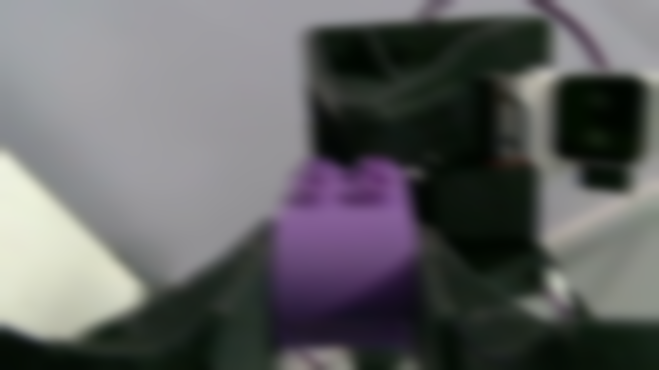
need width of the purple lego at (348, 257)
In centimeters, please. 3.1
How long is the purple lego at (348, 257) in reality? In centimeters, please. 4.9
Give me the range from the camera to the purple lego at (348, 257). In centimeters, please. 12.0
